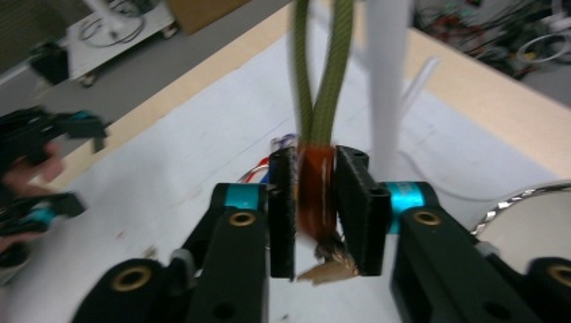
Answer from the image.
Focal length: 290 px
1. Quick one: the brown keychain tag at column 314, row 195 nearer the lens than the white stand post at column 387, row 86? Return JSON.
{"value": true}
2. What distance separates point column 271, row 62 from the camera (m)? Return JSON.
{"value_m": 0.402}
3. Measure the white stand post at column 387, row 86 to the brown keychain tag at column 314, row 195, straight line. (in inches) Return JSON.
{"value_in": 3.9}
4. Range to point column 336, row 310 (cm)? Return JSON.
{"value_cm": 23.3}
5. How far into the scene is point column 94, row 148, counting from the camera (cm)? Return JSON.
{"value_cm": 44.0}
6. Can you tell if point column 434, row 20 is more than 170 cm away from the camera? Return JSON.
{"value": false}
